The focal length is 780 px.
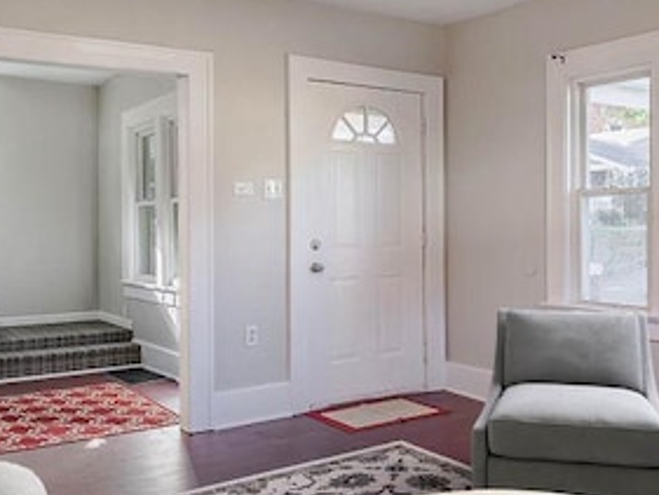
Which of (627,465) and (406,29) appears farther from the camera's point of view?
(406,29)

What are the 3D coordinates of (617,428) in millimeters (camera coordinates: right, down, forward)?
(1031, 643, 2712)

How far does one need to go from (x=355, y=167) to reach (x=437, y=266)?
0.93 m

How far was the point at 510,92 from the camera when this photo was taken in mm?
4786

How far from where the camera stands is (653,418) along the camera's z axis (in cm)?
275

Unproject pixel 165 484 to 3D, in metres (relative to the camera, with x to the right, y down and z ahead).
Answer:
(-0.73, 1.06, 3.56)

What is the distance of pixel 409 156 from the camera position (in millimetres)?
5192

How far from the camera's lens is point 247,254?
4.54 metres

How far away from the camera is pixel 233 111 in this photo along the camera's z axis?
4.45m

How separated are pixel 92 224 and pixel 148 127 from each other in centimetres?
147

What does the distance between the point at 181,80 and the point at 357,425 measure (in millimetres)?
2166

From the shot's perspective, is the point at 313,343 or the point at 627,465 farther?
the point at 313,343

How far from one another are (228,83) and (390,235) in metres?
1.48

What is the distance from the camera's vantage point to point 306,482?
11.5 feet

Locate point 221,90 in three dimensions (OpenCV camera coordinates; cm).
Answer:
(-60, -89, 440)

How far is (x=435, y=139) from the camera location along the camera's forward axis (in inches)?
207

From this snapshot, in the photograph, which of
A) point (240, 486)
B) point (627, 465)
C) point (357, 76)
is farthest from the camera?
point (357, 76)

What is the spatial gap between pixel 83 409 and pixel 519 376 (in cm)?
302

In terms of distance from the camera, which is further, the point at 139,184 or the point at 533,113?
the point at 139,184

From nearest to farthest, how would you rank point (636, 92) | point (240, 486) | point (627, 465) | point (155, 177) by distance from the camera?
point (627, 465) → point (240, 486) → point (636, 92) → point (155, 177)

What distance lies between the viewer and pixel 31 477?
1828 mm

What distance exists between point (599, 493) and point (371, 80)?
3.02 meters

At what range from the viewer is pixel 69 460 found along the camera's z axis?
13.0 ft
